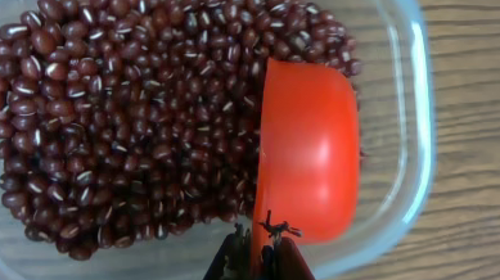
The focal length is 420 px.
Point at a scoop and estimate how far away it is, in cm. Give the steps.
Pixel: (309, 130)
Edges: (302, 242), (316, 65)
Size in pixels = sqrt((316 - 302)^2 + (242 - 65)^2) = 178 px
True size: about 5.5 cm
Distance from the camera = focal length * true size / size in pixels = 420 * 5.5 / 178 = 13.0 cm
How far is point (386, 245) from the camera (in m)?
0.147
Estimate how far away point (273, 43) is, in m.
0.165
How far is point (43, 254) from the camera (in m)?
0.179
